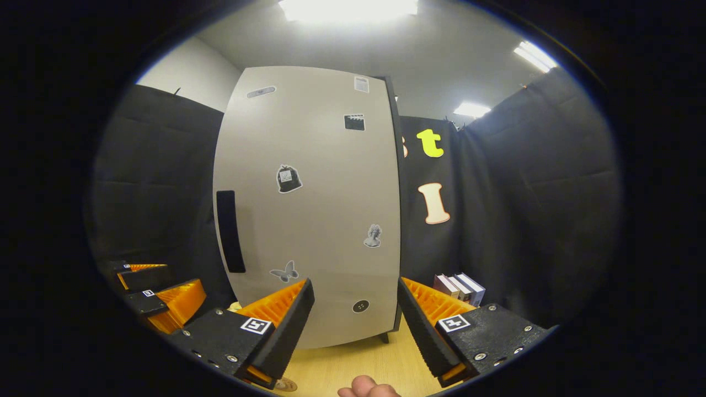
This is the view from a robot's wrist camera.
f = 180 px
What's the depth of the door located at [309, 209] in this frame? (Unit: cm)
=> It's roughly 27.0 centimetres from the lens.
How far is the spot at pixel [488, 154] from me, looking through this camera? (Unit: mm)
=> Depth: 864 millimetres.
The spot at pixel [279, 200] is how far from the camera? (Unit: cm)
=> Its depth is about 25.0 centimetres.
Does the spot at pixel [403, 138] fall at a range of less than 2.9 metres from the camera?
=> yes
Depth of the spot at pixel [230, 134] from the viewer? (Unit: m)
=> Roughly 0.212 metres.
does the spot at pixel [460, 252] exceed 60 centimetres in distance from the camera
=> yes
